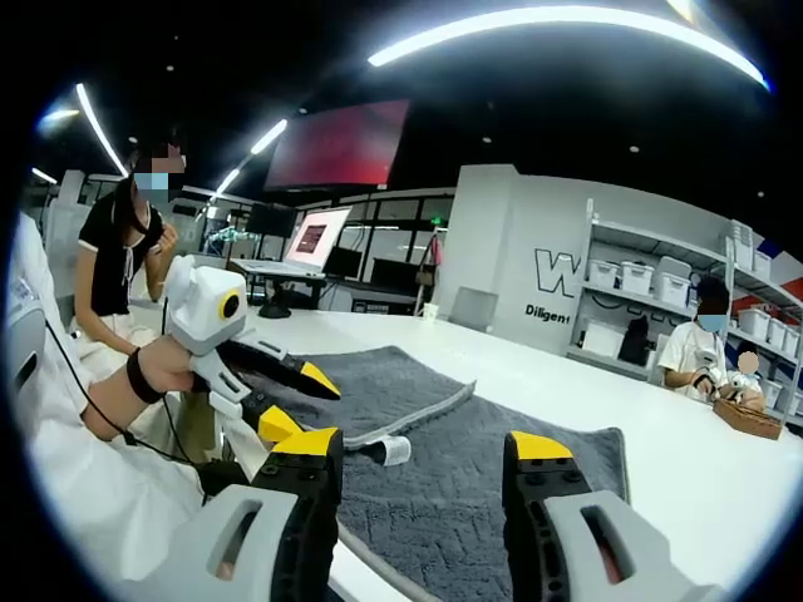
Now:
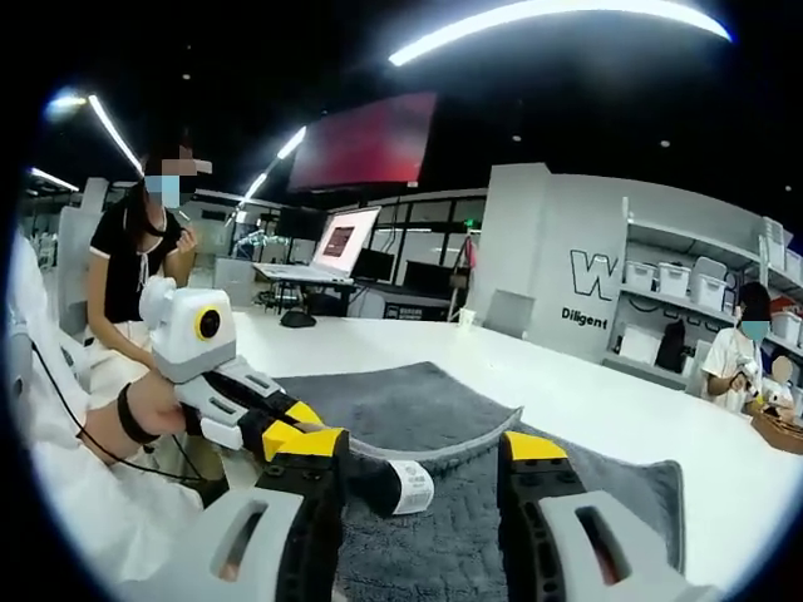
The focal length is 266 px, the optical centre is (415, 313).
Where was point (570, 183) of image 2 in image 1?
[536, 184]
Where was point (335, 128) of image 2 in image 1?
[312, 129]
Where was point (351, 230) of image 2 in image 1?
[324, 228]
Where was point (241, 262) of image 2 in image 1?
[213, 258]
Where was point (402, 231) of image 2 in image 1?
[370, 228]
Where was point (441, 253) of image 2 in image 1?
[407, 251]
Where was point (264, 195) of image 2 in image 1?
[235, 190]
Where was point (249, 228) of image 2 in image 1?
[219, 224]
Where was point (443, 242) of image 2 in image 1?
[410, 240]
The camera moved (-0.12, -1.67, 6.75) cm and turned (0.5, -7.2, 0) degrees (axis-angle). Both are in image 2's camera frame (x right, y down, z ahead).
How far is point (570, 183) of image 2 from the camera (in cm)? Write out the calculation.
In image 1: (536, 184)
Lens distortion: too large to triangulate
Depth by eye ~ 236.8 cm
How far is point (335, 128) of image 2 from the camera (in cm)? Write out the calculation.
In image 1: (312, 129)
Lens distortion: too large to triangulate
Depth by eye ~ 77.6 cm
